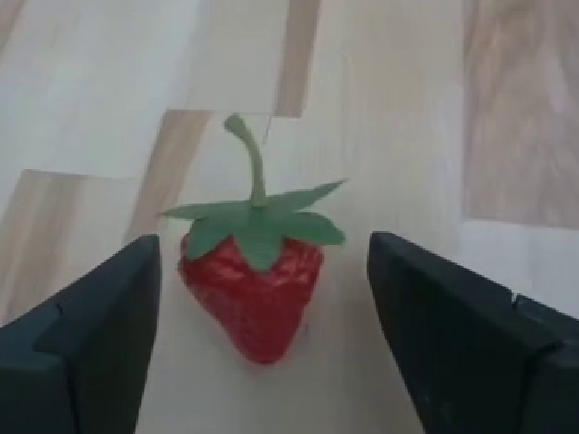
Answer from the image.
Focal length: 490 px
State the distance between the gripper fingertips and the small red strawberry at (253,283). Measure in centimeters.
1.6
